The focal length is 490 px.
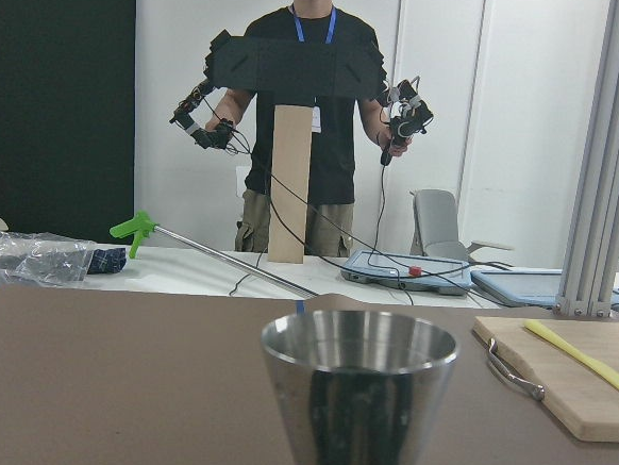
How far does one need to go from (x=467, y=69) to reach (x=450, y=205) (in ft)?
2.37

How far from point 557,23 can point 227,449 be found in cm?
278.6

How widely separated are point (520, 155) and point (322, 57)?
5.823ft

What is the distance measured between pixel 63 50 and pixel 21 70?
209 mm

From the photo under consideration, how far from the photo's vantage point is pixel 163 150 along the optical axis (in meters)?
2.44

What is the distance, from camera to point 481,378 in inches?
19.11

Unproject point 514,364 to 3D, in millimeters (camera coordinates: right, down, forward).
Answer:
(212, 136, 508)

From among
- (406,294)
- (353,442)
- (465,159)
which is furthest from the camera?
(465,159)

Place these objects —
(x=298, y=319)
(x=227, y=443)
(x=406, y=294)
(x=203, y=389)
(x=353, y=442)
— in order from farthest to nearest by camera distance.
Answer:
(x=406, y=294)
(x=203, y=389)
(x=227, y=443)
(x=298, y=319)
(x=353, y=442)

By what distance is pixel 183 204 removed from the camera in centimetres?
249.5

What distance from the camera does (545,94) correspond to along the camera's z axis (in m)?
2.56

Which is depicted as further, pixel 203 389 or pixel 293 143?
pixel 293 143

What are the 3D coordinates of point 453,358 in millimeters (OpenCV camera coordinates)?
(60, 52, 205)

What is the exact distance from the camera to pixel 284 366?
0.20 metres

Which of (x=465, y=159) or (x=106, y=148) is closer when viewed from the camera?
(x=106, y=148)

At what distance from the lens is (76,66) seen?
226.2 cm

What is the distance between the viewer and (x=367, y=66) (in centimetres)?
120.4

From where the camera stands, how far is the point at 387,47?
2442mm

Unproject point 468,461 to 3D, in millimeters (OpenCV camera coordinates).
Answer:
(115, 166, 355)

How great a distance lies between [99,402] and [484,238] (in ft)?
8.33

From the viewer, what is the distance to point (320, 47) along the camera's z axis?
119.1 centimetres

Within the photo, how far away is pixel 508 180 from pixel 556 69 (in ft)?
1.97

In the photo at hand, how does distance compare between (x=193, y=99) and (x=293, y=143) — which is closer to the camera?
(x=293, y=143)
